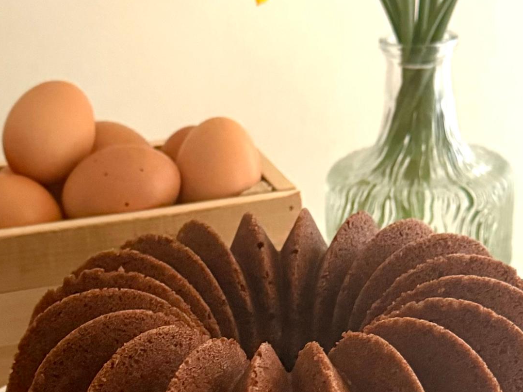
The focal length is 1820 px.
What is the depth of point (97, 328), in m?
0.72
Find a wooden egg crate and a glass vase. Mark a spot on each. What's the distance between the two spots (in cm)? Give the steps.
Wooden egg crate: pixel (4, 285), depth ≈ 90.5 cm
Glass vase: pixel (424, 158), depth ≈ 91.7 cm
Offset across the image ≈ 21.9 cm
Depth offset = 91.7 - 90.5 = 1.2 cm
Straight-line distance = √(offset across the image² + depth offset²) = √(21.9² + 1.2²) = 21.9 cm
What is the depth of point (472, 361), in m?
0.69
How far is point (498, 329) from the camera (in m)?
0.71
